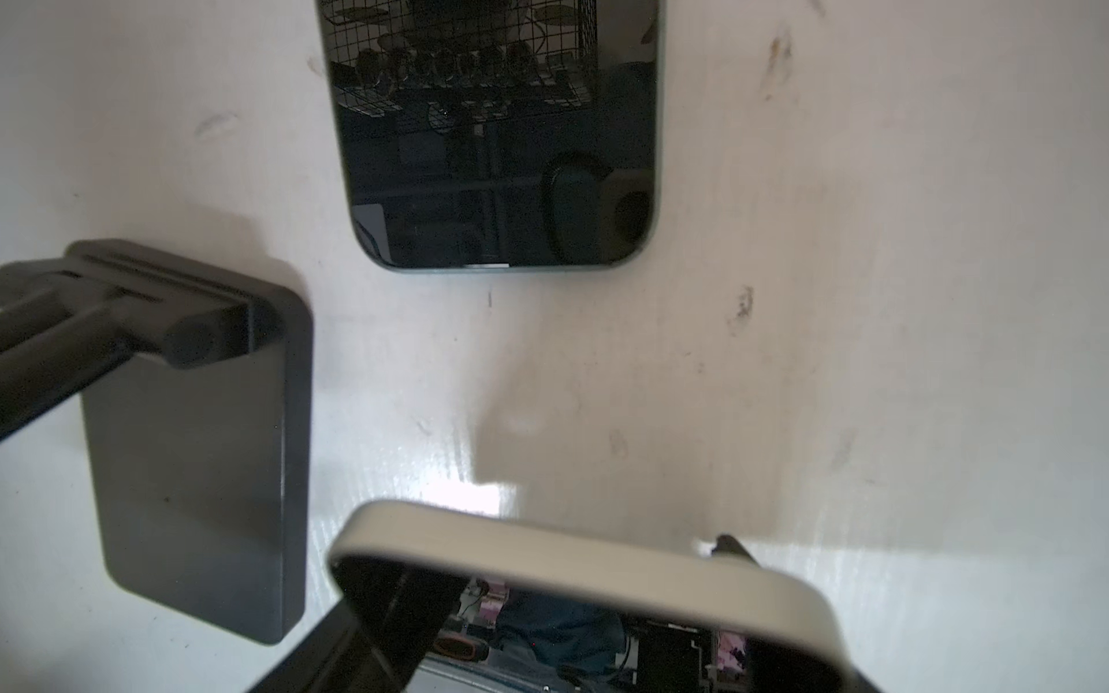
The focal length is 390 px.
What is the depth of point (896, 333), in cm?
8.6
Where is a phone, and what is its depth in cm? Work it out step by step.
Location: (498, 99)
Edges: (338, 135), (657, 135)
Apparent size = 657 - 338 = 319 px
True size ≈ 6.9 cm
Depth = focal length · true size / apparent size = 390 · 6.9 / 319 = 8.4 cm
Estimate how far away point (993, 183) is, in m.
0.077
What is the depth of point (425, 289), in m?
0.098
